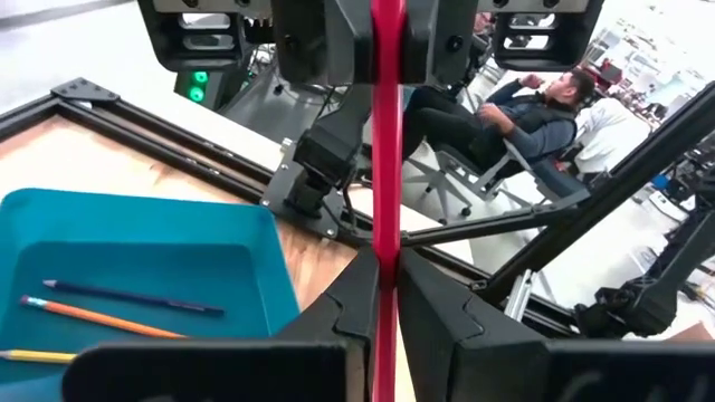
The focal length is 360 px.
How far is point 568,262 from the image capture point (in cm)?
316.5

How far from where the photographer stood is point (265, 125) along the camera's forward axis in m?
2.098

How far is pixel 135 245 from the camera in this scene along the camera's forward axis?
42.0 centimetres

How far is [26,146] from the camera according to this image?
17.55 inches

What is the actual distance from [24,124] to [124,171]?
5.01 inches

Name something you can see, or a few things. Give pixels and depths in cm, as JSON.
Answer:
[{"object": "red pencil", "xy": [387, 146], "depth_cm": 9.1}, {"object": "yellow pencil", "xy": [38, 356], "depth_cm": 30.3}]

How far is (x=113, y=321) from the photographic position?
0.348 meters

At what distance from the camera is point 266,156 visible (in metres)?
0.657

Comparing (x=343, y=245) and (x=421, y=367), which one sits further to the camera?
(x=343, y=245)

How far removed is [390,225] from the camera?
0.097 meters

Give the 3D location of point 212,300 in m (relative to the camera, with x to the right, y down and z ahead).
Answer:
(-0.170, 0.112, 0.417)

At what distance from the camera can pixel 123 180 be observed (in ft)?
1.574

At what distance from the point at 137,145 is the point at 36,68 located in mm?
1914

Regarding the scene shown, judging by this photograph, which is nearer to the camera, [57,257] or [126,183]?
[57,257]

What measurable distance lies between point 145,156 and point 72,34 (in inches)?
92.31

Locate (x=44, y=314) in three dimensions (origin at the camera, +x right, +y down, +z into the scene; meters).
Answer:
(-0.291, 0.101, 0.330)

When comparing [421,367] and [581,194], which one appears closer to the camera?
[421,367]

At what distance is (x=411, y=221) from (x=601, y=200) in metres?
0.325
